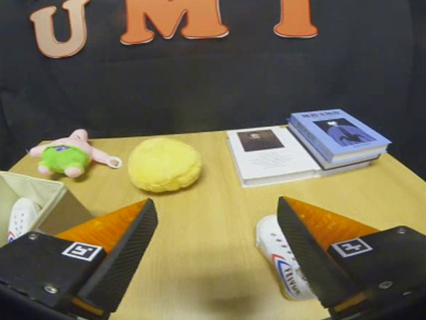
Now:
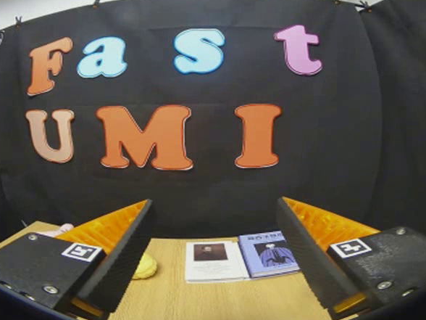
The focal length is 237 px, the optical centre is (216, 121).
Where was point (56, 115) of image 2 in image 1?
[67, 4]
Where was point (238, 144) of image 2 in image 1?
[276, 12]
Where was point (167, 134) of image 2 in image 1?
[199, 1]
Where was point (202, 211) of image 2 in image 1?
[241, 82]
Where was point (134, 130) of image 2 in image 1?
out of view
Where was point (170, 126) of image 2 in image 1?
out of view
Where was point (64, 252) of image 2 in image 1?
on the gripper
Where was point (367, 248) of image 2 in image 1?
on the gripper
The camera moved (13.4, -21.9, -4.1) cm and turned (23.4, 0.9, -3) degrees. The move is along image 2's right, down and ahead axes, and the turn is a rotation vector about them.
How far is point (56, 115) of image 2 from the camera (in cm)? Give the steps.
In image 1: (67, 4)
Lens distortion: too large to triangulate
Estimated depth ≈ 86.9 cm
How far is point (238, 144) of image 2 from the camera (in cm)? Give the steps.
In image 1: (276, 12)
Lens distortion: too large to triangulate
Estimated depth ≈ 89.5 cm
